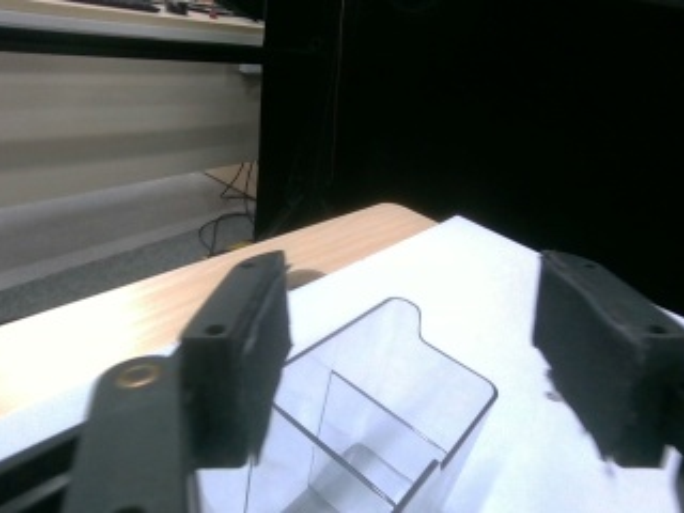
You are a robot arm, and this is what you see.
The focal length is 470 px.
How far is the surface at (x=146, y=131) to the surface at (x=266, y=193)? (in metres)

0.420

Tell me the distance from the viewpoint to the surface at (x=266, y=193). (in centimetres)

146.1

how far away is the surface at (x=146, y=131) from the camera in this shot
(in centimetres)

147.5

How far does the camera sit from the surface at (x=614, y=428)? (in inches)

2.9

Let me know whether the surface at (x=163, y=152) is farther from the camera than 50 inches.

yes

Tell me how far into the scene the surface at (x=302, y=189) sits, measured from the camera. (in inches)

59.9

